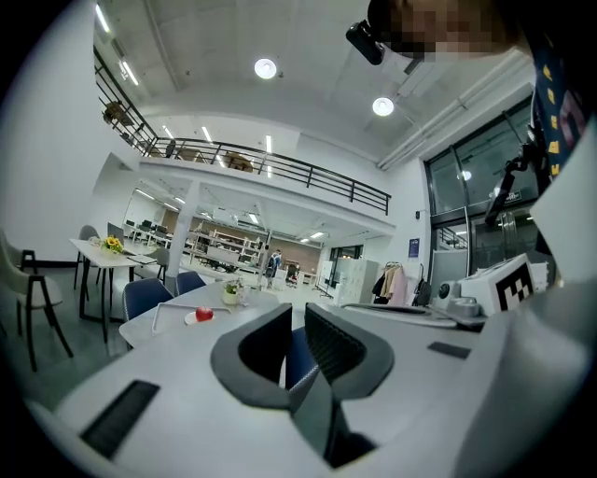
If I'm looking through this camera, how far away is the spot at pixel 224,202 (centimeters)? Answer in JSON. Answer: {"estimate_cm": 478}
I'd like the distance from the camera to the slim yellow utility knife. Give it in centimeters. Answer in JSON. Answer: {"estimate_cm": null}
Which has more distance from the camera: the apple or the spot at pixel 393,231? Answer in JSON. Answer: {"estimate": "spot at pixel 393,231"}
